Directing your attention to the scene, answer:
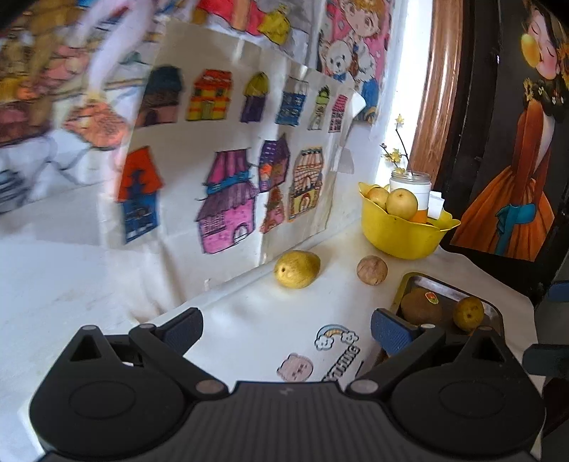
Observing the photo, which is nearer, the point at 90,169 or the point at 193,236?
the point at 90,169

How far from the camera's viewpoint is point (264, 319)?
0.313m

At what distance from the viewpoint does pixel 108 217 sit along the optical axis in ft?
0.579

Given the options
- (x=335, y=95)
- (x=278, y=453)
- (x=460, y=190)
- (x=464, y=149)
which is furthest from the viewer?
(x=460, y=190)

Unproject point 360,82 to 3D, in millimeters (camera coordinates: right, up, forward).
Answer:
(125, 280, 376)

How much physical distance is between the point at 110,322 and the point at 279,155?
26.3cm

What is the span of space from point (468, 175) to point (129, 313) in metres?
0.900

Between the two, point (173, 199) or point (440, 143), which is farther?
point (440, 143)

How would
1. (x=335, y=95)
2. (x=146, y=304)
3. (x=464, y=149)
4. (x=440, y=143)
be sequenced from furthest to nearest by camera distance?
(x=464, y=149) > (x=440, y=143) > (x=335, y=95) > (x=146, y=304)

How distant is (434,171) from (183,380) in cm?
62.4

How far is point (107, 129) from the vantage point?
0.146m

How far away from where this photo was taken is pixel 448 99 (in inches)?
17.01

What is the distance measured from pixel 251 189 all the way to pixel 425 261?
0.393 meters

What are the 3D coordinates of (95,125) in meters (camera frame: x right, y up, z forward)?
(-0.137, 0.086, 0.136)

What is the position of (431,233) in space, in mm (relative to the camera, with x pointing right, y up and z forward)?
(254, 22, 413)

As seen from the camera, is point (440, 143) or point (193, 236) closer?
point (193, 236)

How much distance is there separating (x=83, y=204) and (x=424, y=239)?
0.482 m

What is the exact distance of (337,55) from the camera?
0.304m

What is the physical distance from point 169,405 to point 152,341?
0.037 m

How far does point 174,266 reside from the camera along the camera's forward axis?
0.796ft

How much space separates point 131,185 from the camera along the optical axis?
0.180 meters

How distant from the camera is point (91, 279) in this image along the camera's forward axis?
0.183 metres

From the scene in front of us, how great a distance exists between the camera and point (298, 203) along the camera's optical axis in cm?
37.1
